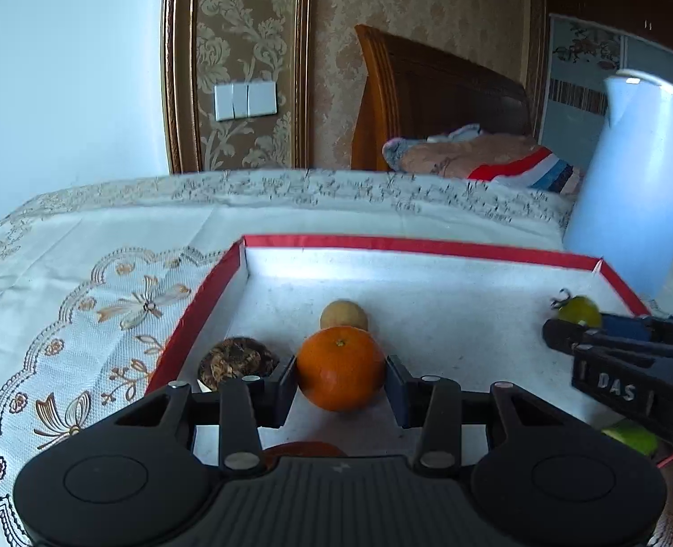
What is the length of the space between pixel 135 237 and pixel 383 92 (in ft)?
3.00

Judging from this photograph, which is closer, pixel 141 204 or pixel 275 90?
pixel 141 204

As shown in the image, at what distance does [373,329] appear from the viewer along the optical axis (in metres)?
0.21

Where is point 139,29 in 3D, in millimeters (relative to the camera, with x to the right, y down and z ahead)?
(-438, -547, 496)

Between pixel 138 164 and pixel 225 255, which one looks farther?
pixel 138 164

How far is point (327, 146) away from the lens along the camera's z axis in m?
1.05

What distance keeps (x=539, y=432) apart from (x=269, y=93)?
2.969 feet

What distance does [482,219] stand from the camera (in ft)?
1.21

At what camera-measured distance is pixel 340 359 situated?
0.13 metres

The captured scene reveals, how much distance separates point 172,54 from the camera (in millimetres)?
553

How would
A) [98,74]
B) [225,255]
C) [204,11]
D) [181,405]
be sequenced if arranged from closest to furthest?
[181,405], [225,255], [98,74], [204,11]

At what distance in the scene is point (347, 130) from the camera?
108.0cm

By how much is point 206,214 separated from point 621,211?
44.3 cm

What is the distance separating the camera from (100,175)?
630 mm

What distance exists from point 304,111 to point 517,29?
2052 mm

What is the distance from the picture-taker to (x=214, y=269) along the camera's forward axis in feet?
0.65

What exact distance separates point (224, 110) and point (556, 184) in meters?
1.45

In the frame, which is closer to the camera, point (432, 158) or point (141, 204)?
point (141, 204)

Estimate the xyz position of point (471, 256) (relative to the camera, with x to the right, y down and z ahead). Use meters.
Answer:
(0.102, -0.013, 0.240)

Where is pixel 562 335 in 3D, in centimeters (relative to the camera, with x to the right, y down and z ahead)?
(13.1, 3.5, 16.0)

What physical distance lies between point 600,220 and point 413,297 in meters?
0.23

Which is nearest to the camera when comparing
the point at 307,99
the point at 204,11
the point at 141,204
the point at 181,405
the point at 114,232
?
the point at 181,405

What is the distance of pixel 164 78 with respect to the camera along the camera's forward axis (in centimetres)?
57.1
